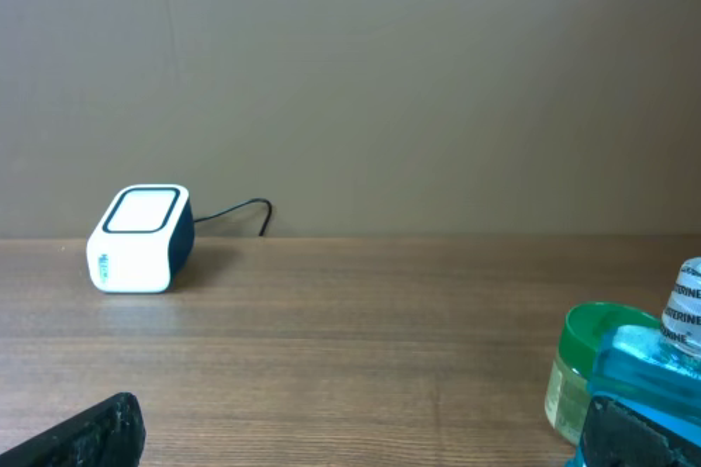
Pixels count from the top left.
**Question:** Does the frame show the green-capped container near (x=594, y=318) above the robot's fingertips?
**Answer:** Yes.

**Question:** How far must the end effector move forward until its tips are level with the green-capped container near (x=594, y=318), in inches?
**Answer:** 7.4 in.

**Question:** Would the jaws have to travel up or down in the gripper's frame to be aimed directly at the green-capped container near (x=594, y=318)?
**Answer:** Down.

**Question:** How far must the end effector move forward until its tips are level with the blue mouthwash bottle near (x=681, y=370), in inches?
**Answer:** 3.2 in.

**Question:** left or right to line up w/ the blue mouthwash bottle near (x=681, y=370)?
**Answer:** Right.

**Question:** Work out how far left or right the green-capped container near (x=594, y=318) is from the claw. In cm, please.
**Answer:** Right: 15.5 cm.

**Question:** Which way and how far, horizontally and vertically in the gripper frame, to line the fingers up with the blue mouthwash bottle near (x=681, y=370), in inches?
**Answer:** Right: 5.2 in, down: 2.1 in.

